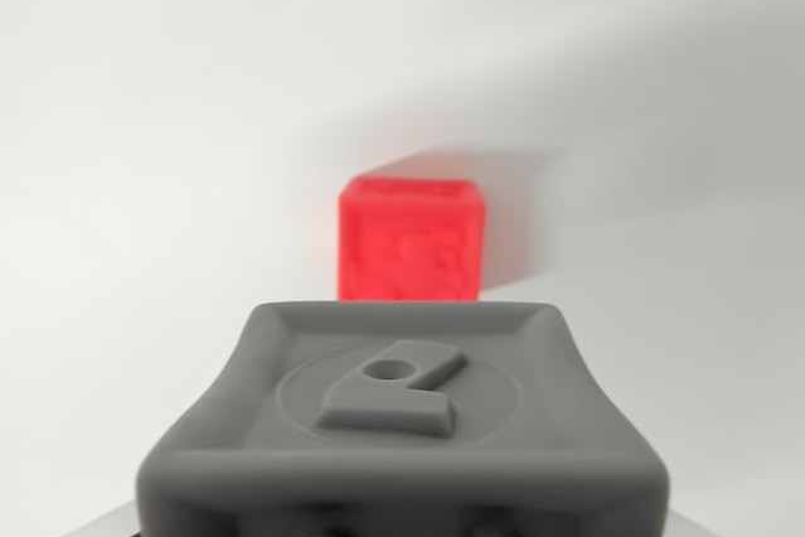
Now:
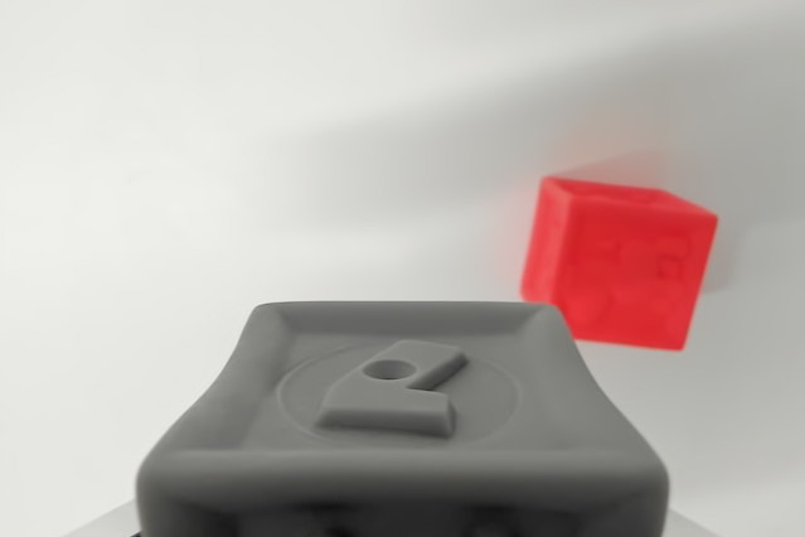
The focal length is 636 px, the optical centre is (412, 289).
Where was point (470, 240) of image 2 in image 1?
[293, 243]
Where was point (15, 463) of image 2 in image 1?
out of view
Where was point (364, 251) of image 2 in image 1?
[191, 261]
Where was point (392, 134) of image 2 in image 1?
[200, 145]
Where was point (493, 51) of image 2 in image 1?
[285, 57]
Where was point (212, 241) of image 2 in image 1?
[42, 262]
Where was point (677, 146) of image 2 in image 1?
[479, 138]
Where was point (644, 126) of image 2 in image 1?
[444, 120]
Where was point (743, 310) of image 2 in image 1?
[571, 293]
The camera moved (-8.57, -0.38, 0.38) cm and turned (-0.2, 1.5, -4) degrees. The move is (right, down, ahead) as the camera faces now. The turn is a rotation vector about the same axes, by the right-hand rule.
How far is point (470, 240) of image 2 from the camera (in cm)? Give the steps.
Same point in image 1: (293, 243)
Lens distortion: small
Without the rotation = (293, 243) rotated by (0.2, -1.5, 4) degrees = (279, 232)
Disparity in x = 279 - 470 = -191 px
Pixels from centre = 279 - 412 = -133 px
Depth = (focal length * move right - pixels from centre * move ahead) / disparity = (636 * (-8.57) - (-133) * 0.38) / (-191) = (-5450.52 - (-50.54)) / (-191) = -5399.98 / (-191) = 28.3 cm
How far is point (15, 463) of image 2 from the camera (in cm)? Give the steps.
Same point in image 1: out of view, so can't triangulate
Depth ≈ 31.7 cm
